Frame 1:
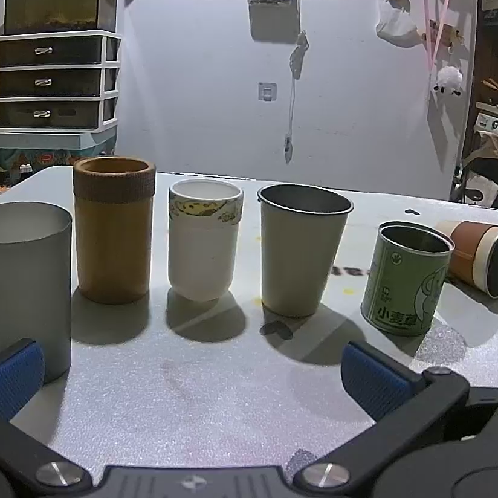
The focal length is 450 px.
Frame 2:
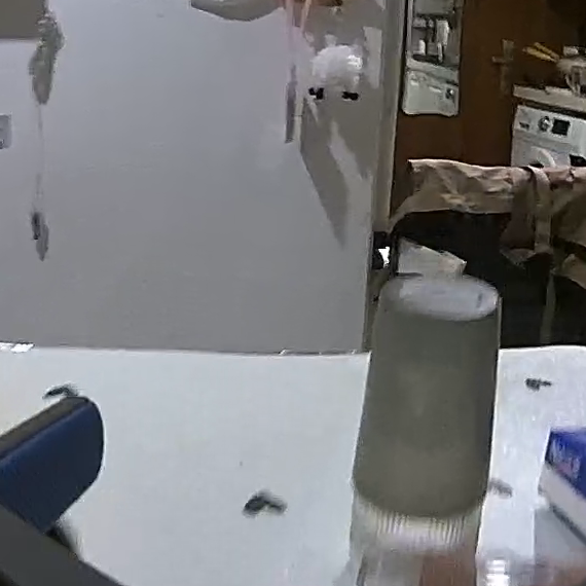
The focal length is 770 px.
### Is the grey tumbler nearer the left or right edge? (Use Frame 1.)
Left

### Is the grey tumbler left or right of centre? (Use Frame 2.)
Right

